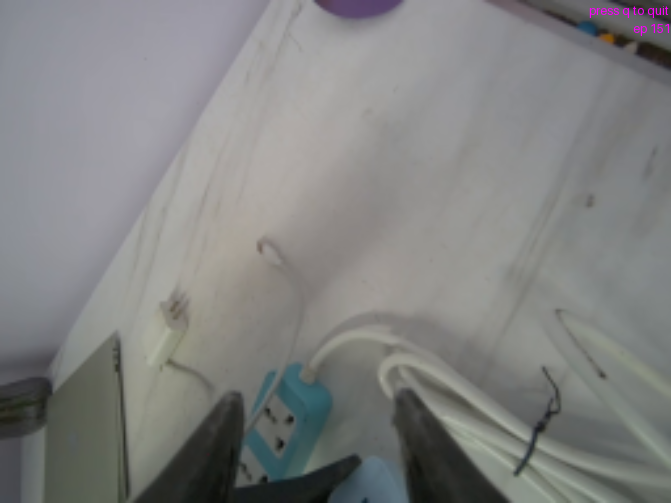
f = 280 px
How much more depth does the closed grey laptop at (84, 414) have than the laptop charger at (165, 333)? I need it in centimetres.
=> Around 11.3 cm, I think.
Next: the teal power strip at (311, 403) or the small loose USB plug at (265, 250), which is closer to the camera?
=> I'd say the teal power strip.
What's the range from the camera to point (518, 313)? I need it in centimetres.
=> Roughly 17.4 cm from the viewpoint.
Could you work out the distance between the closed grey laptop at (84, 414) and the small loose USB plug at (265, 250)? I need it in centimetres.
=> Approximately 44.5 cm.
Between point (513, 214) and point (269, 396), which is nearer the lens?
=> Point (513, 214) is in front.
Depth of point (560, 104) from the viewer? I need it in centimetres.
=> It's about 17.8 cm away.
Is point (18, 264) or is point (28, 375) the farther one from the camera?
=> Point (28, 375).
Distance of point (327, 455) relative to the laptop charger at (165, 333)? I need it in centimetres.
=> I'd say 22.8 cm.
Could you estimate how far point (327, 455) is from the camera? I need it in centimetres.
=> It's about 22.5 cm away.
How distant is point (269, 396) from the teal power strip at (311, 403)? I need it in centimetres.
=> Best guess: 3.6 cm.
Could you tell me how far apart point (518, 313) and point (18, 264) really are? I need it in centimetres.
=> Somewhere around 68.0 cm.
